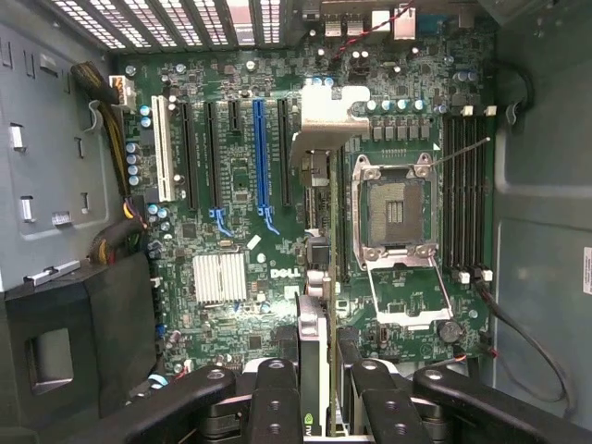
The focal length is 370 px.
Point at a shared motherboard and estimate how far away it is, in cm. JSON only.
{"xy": [243, 221], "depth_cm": 32.0}
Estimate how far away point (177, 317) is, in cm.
32.9
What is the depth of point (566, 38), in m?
0.24
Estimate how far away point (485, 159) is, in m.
0.32
